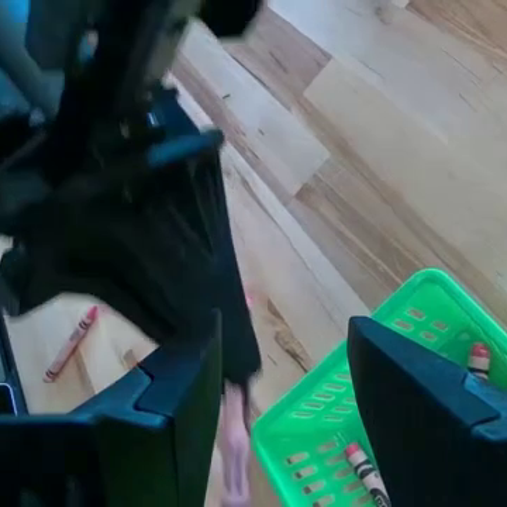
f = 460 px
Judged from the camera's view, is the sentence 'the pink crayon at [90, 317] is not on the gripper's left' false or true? false
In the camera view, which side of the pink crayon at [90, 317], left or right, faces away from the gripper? left
